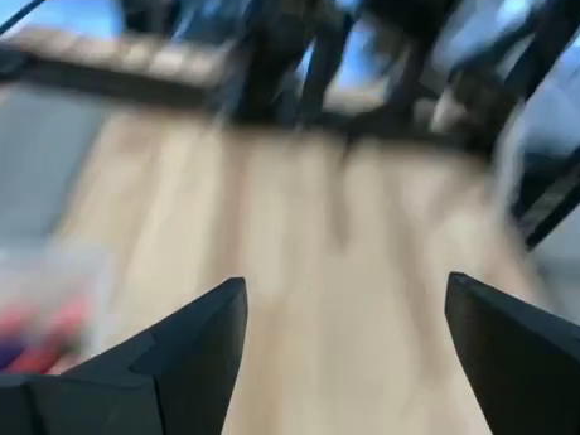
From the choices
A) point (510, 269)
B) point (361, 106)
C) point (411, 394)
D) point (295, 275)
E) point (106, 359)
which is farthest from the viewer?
point (361, 106)

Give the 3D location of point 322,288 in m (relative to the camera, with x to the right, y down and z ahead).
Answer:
(0.036, 0.078, 0.449)

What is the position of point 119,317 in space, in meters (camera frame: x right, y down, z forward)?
(-0.158, 0.092, 0.382)

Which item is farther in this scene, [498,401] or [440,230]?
[440,230]

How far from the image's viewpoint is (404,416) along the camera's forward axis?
0.37 m

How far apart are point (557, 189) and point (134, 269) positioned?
69.3 centimetres

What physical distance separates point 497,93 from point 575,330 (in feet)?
0.73

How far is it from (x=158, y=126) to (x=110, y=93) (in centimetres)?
8.7

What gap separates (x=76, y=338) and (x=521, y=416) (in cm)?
35.2

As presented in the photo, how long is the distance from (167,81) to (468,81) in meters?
0.51

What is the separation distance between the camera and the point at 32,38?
0.65 m

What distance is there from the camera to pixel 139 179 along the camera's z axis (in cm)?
50.5

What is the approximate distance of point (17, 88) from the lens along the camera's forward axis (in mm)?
532

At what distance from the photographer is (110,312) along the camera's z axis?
0.38 metres

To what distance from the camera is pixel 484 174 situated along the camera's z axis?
668 mm

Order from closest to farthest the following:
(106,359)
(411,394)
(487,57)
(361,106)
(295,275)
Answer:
1. (106,359)
2. (411,394)
3. (295,275)
4. (487,57)
5. (361,106)

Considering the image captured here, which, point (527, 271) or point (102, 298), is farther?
point (527, 271)

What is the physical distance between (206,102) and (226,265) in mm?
290

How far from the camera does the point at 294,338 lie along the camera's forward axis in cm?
40.0

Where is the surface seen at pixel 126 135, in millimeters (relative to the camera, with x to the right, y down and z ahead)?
(-218, -109, 554)

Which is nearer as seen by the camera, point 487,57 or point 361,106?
point 487,57

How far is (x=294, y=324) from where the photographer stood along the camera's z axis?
411mm

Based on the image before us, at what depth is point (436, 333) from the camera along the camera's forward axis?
43.7 cm
